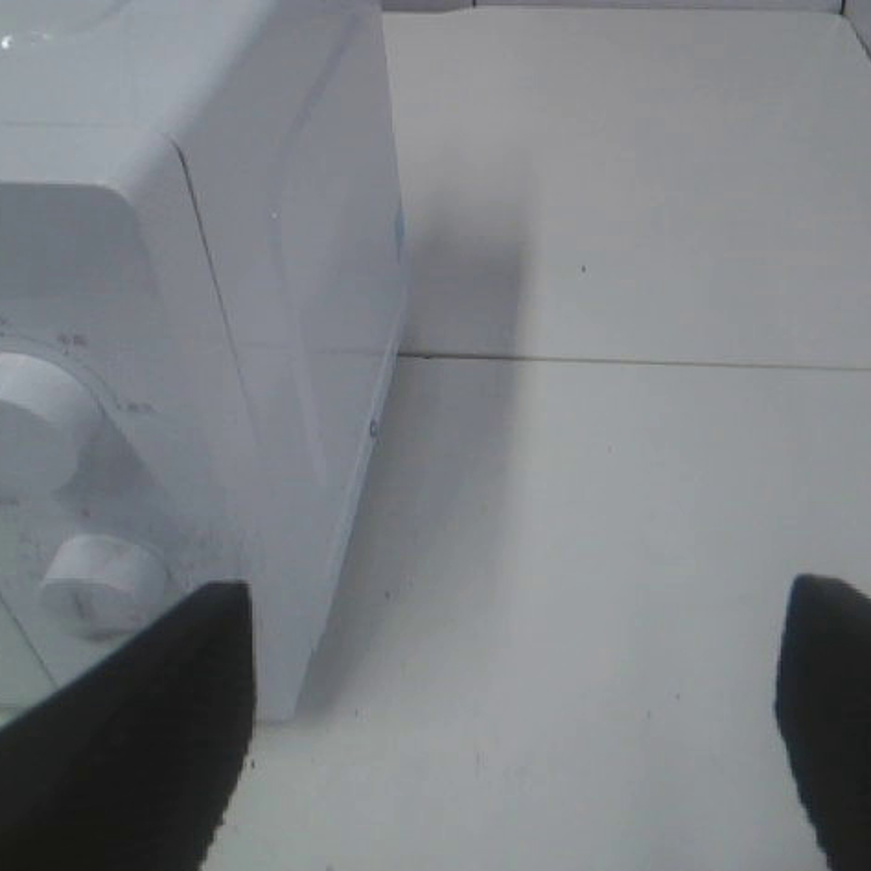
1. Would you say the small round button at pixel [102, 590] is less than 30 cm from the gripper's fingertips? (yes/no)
yes
